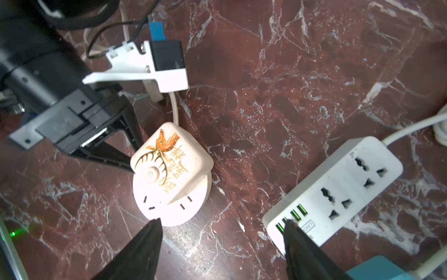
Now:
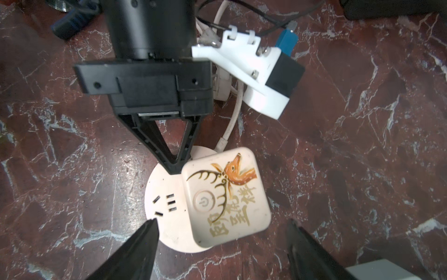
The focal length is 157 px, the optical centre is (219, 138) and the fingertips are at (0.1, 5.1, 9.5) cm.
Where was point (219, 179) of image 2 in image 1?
[155, 154]
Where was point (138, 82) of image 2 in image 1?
[50, 124]
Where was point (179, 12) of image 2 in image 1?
[62, 62]
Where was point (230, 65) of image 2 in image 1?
[119, 76]
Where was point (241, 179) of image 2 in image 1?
[169, 145]
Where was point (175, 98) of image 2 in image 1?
[81, 120]
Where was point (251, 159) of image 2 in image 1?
[171, 128]
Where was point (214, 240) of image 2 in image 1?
[169, 195]
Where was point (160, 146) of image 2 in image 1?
[122, 160]
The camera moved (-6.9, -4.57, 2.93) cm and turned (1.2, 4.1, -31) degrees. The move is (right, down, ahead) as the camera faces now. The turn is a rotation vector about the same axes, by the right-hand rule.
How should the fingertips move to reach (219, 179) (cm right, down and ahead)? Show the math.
Match in image 1: (155, 154)
Lens distortion: small
Corrected for the turn = (155, 154) rotated by (-1.2, -4.1, 31) degrees = (142, 118)
Shift in x = 142 − 219 = -77 px
Pixels from centre = 142 − 219 = -77 px
Depth = (focal length × move right − pixels from centre × move ahead) / shift = (157 × (-6.9) − (-77) × 2.93) / (-77) = (-1083.3 − (-225.61)) / (-77) = -857.69 / (-77) = 11.1 cm
Right of the camera ≈ 0.0 cm
Down from the camera ≈ 2.7 cm
From the fingertips = (right, down, depth) − fingertips = (0.0, 2.7, 11.1) − (0.1, 5.1, 9.5) = (-0.1, -2.4, 1.6) cm
Between the fingers? no
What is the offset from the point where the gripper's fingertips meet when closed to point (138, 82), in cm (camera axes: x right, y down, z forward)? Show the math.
Match in image 1: (50, 124)
Lens distortion: small
Corrected for the turn = (50, 124) rotated by (-1.2, -4.1, 31) degrees = (60, 32)
Shift in x = 60 − 138 = -78 px
Pixels from centre = 60 − 219 = -159 px
Depth = (focal length × move right − pixels from centre × move ahead) / shift = (157 × (-6.9) − (-159) × 2.93) / (-78) = (-1083.3 − (-465.87)) / (-78) = -617.43 / (-78) = 7.9 cm
Right of the camera ≈ -4.1 cm
Down from the camera ≈ -2.6 cm
From the fingertips = (right, down, depth) − fingertips = (-4.1, -2.6, 7.9) − (0.1, 5.1, 9.5) = (-4.2, -7.7, -1.6) cm
Between the fingers? no
